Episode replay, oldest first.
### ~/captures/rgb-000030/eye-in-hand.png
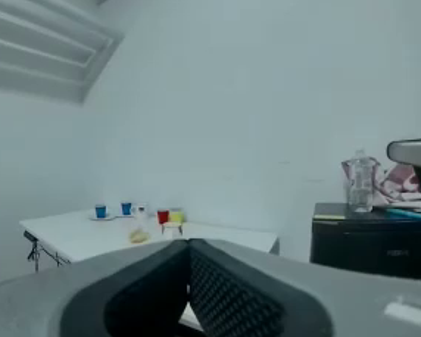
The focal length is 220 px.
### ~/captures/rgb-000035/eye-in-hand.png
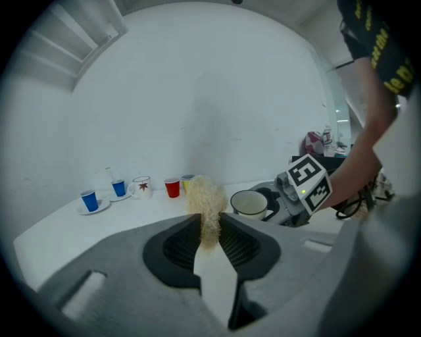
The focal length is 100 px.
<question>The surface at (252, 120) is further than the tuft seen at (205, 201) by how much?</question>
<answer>approximately 39.1 cm</answer>
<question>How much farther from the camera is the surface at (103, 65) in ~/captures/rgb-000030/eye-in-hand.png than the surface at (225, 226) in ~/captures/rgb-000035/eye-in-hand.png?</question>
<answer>145.2 cm</answer>
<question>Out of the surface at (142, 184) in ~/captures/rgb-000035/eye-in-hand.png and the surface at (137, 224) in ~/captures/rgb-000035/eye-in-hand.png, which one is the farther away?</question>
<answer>the surface at (142, 184) in ~/captures/rgb-000035/eye-in-hand.png</answer>
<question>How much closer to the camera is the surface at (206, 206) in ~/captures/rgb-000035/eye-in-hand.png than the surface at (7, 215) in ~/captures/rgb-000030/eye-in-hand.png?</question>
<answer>107.0 cm</answer>
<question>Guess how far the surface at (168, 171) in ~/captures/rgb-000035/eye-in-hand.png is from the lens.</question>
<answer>approximately 50.1 cm</answer>
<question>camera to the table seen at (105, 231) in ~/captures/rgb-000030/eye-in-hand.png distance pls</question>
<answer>approximately 102.4 cm</answer>
